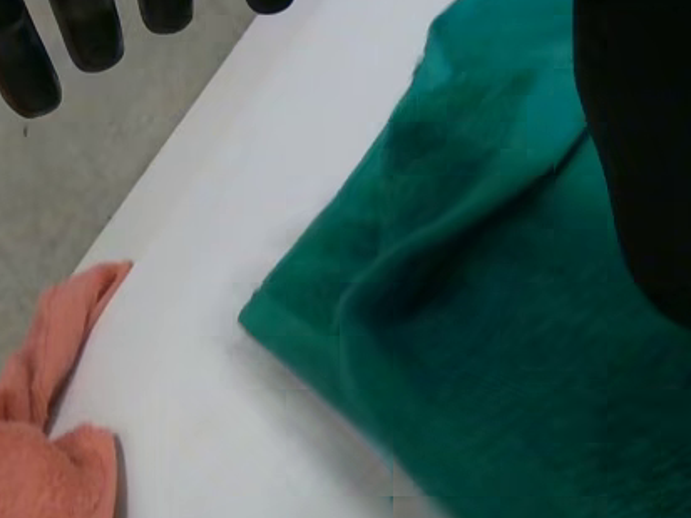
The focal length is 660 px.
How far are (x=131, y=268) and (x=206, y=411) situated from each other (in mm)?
204

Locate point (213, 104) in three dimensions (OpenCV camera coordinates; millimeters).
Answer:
(-109, -128, 534)

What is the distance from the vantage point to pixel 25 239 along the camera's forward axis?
0.55 m

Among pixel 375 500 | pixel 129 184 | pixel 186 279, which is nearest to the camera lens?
pixel 375 500

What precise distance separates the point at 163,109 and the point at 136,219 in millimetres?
141

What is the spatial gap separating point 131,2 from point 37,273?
0.25 meters

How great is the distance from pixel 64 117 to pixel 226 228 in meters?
0.30

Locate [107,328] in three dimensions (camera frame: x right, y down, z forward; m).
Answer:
(-0.142, 0.042, 0.382)

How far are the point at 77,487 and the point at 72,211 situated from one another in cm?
36.5

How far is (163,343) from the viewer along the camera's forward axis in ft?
1.01

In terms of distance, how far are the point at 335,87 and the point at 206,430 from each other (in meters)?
0.19

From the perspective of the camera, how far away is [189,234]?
373 millimetres

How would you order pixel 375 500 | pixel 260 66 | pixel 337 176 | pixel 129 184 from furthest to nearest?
pixel 129 184 → pixel 260 66 → pixel 337 176 → pixel 375 500

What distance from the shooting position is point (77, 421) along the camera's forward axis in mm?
328

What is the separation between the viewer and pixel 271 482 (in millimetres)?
195

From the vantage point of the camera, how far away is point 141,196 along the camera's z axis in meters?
0.53

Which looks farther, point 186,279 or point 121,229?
point 121,229

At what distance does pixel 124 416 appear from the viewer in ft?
0.96

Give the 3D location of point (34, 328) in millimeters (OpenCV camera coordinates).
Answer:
(-209, 47, 423)

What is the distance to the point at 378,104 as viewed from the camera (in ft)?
0.94

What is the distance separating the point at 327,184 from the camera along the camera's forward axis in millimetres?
280

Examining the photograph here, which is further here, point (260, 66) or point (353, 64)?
point (260, 66)

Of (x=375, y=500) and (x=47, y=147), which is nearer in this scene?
(x=375, y=500)
